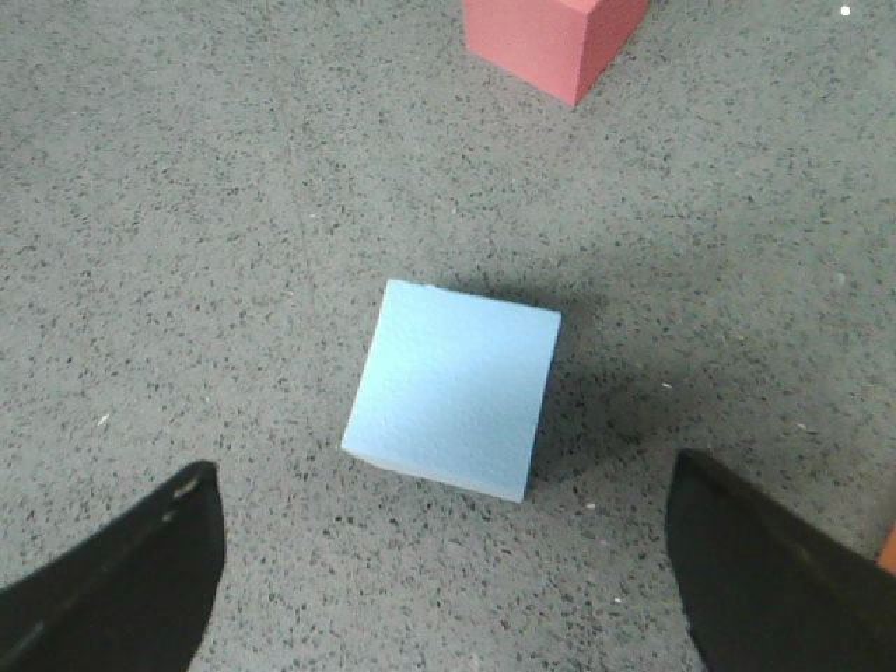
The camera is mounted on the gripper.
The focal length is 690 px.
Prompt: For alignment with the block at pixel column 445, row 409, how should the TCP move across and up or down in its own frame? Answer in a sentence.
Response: It's 0.3 centimetres to the left and 3.3 centimetres down in the gripper's frame.

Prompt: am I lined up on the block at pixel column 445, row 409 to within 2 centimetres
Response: nope

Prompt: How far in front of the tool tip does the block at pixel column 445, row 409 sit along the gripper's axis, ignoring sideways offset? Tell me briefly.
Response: 9.8 centimetres more.

